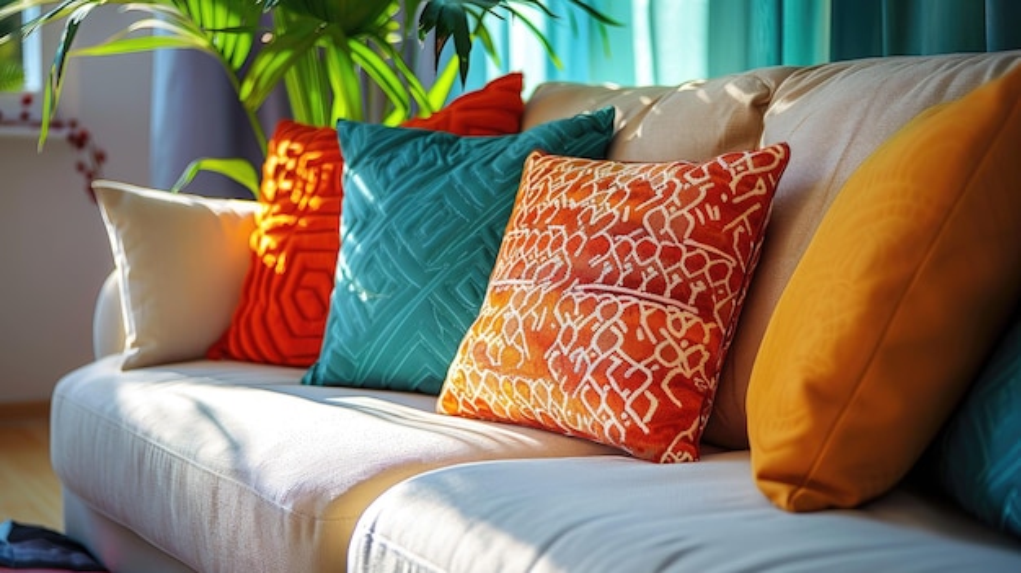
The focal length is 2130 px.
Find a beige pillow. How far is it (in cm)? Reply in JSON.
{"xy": [175, 268], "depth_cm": 394.3}
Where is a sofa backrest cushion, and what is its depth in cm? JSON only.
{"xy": [671, 113], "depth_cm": 351.9}
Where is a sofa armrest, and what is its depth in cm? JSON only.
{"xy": [108, 319], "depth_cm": 409.5}
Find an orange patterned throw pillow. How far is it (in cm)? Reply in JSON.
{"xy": [617, 297], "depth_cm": 311.6}
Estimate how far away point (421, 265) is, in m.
3.550
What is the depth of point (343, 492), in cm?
298.5
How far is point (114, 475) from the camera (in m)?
3.564
